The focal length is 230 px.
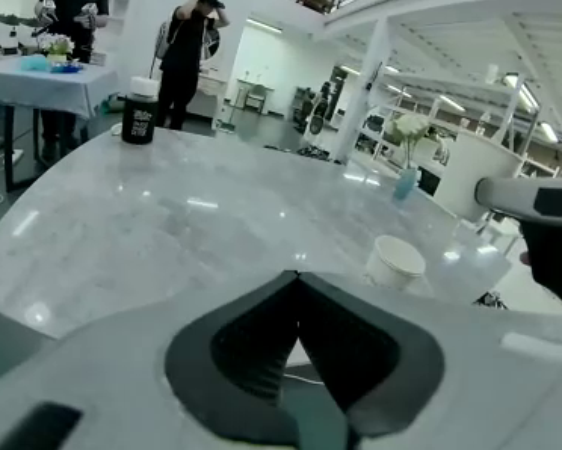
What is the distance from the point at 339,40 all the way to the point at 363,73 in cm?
246.5

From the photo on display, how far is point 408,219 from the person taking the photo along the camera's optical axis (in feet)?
2.051

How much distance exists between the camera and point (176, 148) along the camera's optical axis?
0.552m

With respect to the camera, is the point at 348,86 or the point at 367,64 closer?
the point at 367,64

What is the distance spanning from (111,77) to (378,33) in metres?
3.244

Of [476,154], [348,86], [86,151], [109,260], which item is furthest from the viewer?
[348,86]

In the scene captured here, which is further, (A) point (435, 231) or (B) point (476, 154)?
(A) point (435, 231)

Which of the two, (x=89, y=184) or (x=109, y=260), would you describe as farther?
(x=89, y=184)

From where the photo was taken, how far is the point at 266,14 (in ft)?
11.006

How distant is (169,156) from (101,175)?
0.180 metres

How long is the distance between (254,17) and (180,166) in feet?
17.559

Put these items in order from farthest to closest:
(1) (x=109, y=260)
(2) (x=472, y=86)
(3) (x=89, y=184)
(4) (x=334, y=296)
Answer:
(2) (x=472, y=86) > (3) (x=89, y=184) > (1) (x=109, y=260) > (4) (x=334, y=296)

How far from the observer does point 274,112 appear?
5.139 m

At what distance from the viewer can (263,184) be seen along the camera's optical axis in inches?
21.49

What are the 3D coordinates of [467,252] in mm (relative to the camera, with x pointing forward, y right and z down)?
(546, 518, 110)

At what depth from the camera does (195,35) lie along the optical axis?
5.053ft

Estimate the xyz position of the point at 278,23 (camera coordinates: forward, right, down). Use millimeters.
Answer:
(3769, -132, -4417)

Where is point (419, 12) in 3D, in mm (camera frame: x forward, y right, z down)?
(1623, 1653, -2404)

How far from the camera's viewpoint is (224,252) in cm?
33.4

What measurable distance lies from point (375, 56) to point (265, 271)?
3.382m

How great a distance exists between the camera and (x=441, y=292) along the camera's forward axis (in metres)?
0.385

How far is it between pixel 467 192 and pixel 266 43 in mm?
5591

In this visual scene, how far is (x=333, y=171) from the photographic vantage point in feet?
2.601
